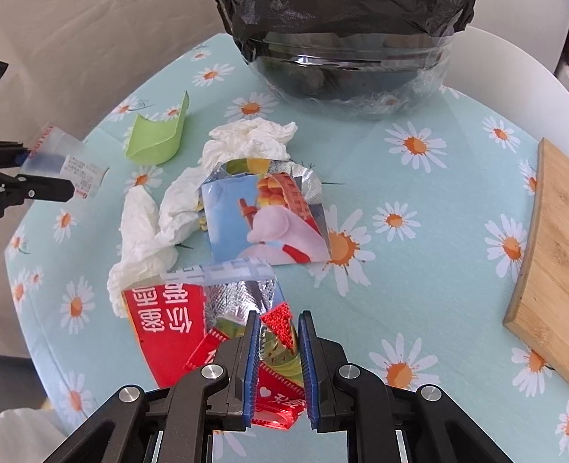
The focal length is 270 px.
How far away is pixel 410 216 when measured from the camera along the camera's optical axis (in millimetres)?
203

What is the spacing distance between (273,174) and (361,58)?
4.86 inches

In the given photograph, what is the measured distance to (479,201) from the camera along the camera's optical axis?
0.653ft

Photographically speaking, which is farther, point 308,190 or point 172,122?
point 172,122

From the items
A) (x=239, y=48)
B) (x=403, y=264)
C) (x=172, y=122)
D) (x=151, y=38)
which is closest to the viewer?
(x=403, y=264)

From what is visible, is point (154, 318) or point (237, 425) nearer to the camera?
point (237, 425)

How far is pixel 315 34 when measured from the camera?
15.5cm

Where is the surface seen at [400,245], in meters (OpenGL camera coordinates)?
(0.088, -0.009, -0.194)

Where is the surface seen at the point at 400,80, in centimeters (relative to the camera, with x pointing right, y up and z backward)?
(10.8, 14.0, -20.8)

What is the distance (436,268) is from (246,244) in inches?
5.61

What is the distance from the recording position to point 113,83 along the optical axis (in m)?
0.500

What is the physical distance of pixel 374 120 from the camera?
0.841ft

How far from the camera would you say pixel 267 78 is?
257 millimetres

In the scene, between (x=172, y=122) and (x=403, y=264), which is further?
(x=172, y=122)

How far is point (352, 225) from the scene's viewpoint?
0.207 m

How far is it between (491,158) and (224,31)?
2.608ft

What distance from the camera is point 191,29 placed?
1.880 feet

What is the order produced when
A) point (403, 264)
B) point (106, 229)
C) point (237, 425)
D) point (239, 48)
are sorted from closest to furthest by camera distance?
point (237, 425), point (403, 264), point (239, 48), point (106, 229)

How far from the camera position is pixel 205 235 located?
0.219m

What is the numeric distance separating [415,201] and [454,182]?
51mm

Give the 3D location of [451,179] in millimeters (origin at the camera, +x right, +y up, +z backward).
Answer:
(152, 50, -213)

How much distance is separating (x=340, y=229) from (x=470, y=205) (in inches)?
4.82

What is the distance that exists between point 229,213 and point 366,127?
0.166 m
